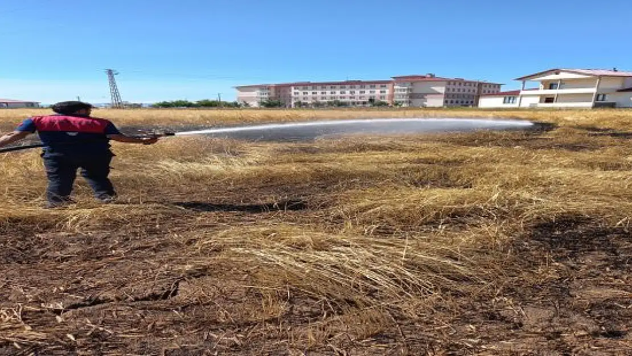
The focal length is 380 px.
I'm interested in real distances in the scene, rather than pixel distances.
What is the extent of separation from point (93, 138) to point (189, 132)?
1173 centimetres

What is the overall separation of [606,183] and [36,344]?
6.83 meters

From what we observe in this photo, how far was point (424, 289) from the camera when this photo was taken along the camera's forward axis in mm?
2723

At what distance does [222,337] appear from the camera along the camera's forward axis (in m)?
2.21

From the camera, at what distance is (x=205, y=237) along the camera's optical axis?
3682 millimetres

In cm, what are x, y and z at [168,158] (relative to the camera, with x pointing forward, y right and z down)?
(842, -328, -44)

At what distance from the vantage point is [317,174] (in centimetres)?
678

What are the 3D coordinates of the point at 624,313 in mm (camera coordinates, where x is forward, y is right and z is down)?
(2451, 2002, 880)

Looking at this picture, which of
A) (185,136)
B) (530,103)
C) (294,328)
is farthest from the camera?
(530,103)

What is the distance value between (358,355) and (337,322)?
317 mm

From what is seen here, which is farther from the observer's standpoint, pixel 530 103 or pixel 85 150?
pixel 530 103

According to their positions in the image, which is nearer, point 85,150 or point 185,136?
point 85,150

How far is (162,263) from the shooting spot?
3.13 meters

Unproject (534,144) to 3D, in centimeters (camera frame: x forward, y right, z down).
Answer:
(1177, 683, -103)

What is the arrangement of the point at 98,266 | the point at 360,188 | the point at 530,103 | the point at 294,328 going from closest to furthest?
the point at 294,328, the point at 98,266, the point at 360,188, the point at 530,103

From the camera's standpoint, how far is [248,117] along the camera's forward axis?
33.6m

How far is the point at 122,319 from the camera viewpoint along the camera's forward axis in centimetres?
238

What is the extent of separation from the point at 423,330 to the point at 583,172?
5.63 m

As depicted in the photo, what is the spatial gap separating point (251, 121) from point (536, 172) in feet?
85.9

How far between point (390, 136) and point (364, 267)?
10851 mm

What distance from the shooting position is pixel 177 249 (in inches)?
135

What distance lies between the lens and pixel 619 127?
18.3 m

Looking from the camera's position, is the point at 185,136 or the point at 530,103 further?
the point at 530,103
